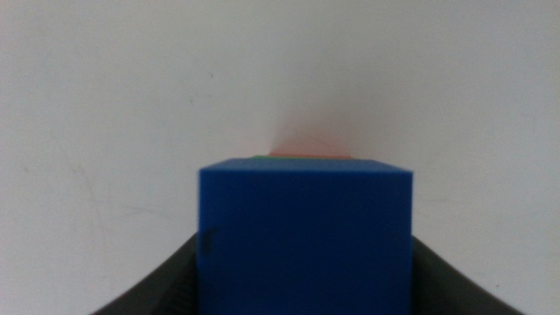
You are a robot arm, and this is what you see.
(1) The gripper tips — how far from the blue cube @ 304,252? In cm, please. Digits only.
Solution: 2.3
